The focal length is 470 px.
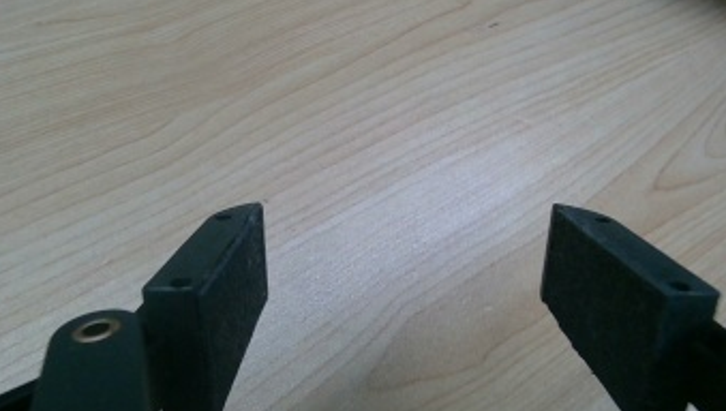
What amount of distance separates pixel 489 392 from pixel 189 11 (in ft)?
0.715

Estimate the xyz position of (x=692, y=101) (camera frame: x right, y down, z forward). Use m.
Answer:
(0.143, -0.045, 0.201)

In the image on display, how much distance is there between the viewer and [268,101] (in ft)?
0.648

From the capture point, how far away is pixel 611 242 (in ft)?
0.266

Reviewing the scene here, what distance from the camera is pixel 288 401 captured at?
0.132 metres

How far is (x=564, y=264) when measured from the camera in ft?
0.306

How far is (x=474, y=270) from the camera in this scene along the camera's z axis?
0.509 feet

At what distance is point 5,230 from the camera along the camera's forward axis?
0.161 metres

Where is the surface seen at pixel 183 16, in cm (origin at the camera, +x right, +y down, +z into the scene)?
(-8.9, -9.4, 22.9)

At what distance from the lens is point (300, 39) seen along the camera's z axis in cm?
22.1

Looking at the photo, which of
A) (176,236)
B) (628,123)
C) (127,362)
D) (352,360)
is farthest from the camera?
(628,123)

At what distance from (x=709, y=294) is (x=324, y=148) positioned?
139 mm

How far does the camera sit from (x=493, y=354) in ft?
0.460

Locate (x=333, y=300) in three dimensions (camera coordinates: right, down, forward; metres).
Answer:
(-0.010, 0.031, 0.149)

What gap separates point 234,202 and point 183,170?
1.03 inches

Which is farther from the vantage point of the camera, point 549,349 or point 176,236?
point 176,236

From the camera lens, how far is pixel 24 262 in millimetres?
155

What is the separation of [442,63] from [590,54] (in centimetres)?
7.1

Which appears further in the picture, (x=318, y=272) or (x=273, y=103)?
(x=273, y=103)

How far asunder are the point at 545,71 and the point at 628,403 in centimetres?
16.9

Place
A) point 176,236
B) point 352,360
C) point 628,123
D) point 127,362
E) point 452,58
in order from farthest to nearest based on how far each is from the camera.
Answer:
point 452,58, point 628,123, point 176,236, point 352,360, point 127,362

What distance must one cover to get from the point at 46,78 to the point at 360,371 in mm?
187

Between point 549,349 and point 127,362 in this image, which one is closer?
point 127,362
